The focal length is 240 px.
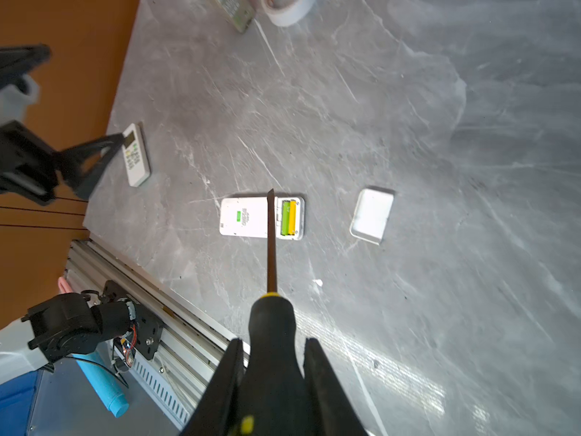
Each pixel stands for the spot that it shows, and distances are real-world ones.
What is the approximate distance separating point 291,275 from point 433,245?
173 mm

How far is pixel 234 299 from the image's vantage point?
37.9cm

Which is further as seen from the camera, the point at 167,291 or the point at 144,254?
the point at 144,254

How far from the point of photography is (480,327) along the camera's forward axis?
0.253 m

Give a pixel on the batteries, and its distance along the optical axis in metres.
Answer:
(288, 218), 0.334 metres

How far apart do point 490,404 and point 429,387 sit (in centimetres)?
4.8

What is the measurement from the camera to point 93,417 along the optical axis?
504 mm

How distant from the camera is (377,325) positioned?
29.0cm

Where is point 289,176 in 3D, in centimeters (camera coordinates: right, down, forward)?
(-0.2, -5.7, 35.6)

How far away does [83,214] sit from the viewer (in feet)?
2.065

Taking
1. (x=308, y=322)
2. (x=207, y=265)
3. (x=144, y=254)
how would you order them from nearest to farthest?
(x=308, y=322) → (x=207, y=265) → (x=144, y=254)

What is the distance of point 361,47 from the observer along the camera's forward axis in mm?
327

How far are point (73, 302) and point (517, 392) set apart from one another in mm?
574

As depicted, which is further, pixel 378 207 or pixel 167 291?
pixel 167 291

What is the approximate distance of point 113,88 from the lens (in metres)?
0.606

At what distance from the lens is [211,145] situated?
1.412ft

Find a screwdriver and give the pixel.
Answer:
[270, 242]

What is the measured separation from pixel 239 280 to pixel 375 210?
22.0cm

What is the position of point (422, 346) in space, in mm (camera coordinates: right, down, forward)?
(137, 126, 271)
